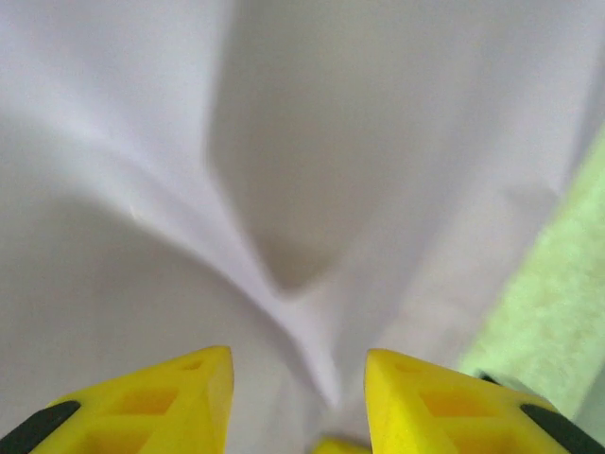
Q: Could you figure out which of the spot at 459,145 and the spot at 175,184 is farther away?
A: The spot at 459,145.
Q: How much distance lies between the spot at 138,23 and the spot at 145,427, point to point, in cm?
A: 9.9 cm.
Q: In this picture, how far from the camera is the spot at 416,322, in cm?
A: 22.1 cm.
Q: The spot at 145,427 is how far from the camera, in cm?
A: 5.9 cm.
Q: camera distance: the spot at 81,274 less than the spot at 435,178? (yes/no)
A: Yes.
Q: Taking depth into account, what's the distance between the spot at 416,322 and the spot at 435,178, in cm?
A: 8.8 cm.
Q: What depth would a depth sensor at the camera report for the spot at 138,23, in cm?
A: 10.0 cm.
